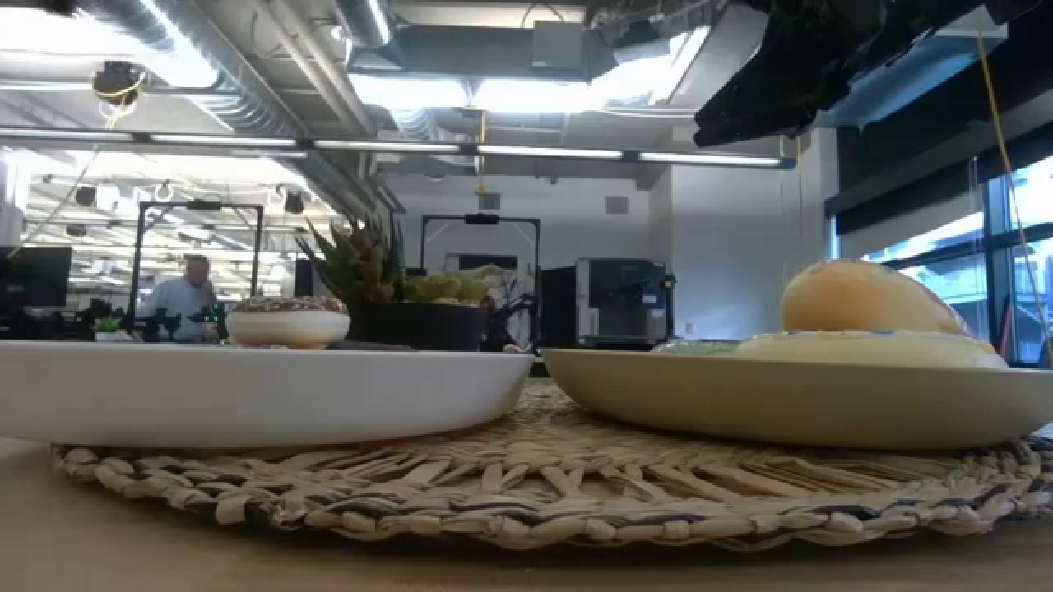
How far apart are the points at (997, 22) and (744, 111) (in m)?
0.184
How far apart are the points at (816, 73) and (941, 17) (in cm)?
10.2
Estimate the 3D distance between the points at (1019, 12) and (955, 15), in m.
0.040
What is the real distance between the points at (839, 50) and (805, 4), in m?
0.056
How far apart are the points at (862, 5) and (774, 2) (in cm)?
12.1
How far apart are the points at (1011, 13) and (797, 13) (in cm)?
12.8
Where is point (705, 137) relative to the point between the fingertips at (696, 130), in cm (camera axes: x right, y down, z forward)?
1.2, -0.1, 1.8
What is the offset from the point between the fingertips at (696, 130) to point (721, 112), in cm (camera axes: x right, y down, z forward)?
0.7, -0.2, -3.2
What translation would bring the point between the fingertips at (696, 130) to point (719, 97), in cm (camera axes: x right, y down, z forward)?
0.5, -1.2, -3.3
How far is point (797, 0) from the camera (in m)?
0.369
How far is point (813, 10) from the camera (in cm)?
34.8
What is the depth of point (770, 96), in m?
0.346
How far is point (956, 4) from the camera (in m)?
0.337
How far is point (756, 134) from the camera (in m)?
0.407
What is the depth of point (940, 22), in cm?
34.4
